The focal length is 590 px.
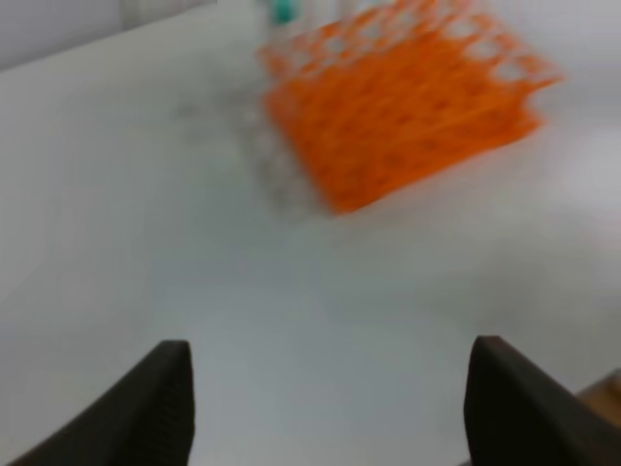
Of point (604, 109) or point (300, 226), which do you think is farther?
point (604, 109)

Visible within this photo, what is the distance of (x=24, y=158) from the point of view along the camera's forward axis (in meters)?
0.45

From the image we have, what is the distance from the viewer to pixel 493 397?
108 millimetres

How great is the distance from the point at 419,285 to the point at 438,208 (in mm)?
72

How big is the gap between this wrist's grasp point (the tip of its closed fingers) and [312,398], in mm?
202

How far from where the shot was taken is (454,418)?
1.015 feet

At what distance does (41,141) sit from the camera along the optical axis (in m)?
0.46

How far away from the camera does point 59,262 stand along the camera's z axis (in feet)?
1.25

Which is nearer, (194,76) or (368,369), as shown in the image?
(368,369)

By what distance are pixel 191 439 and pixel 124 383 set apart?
2.8cm

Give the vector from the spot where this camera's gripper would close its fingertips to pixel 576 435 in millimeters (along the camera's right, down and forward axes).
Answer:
(34, -2, -40)

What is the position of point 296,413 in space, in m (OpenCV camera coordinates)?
(-0.010, 0.094, 0.312)

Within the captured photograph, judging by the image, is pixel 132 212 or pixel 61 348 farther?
pixel 132 212

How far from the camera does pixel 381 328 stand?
34.4 cm

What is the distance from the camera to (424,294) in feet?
1.18

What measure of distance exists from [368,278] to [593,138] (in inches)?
9.21

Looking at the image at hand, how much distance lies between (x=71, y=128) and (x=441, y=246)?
11.92 inches

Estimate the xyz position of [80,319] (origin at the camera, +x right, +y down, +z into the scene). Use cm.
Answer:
(-14.0, 5.0, 35.2)

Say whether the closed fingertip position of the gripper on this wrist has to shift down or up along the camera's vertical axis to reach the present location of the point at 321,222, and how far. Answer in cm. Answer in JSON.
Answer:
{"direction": "up", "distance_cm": 3.9}

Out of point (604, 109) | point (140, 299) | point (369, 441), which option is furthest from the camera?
point (604, 109)

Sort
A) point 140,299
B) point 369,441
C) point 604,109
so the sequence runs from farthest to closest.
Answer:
point 604,109 → point 140,299 → point 369,441

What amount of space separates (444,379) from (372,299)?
64 mm

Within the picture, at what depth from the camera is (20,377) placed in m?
0.33

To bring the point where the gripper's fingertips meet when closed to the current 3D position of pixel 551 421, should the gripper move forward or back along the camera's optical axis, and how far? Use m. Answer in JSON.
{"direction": "back", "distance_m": 0.036}

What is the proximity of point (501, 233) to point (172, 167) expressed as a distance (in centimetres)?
24.0

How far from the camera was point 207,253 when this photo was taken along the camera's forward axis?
38.3cm

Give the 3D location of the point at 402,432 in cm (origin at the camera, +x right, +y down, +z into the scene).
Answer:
(4.4, 10.1, 30.5)
